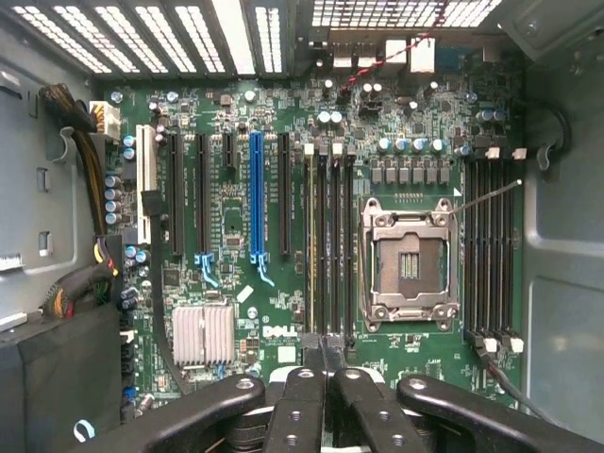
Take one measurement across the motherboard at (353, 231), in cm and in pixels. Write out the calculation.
True span: about 30.7 cm
Edge pixels: (121, 234), (520, 230)
Span in pixels = sqrt((520 - 121)^2 + (234 - 230)^2) = 399 px
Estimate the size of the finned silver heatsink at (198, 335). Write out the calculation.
True span: about 4.5 cm
Edge pixels: (173, 336), (233, 334)
Span in pixels = sqrt((233 - 173)^2 + (336 - 334)^2) = 60 px
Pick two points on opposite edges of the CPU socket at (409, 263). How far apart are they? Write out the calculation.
True span: about 8.4 cm
Edge pixels: (409, 210), (409, 321)
Span in pixels = 321 - 210 = 111 px
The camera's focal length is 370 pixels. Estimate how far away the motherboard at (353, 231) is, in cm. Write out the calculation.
Distance = focal length * true span / span in pixels = 370 * 30.7 / 399 = 28.5 cm
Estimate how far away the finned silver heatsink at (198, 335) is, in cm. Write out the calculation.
Distance = focal length * true span / span in pixels = 370 * 4.5 / 60 = 27.8 cm
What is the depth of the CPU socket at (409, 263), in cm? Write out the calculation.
Distance = focal length * true span / span in pixels = 370 * 8.4 / 111 = 28.0 cm
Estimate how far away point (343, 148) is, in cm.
28.1
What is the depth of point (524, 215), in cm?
29.0
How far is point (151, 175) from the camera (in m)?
0.270
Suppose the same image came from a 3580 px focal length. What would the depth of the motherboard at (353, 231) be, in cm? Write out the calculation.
Distance = focal length * true span / span in pixels = 3580 * 30.7 / 399 = 275.5 cm
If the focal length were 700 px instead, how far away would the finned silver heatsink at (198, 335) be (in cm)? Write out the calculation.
Distance = focal length * true span / span in pixels = 700 * 4.5 / 60 = 52.5 cm
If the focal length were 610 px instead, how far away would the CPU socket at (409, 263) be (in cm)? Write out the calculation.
Distance = focal length * true span / span in pixels = 610 * 8.4 / 111 = 46.2 cm
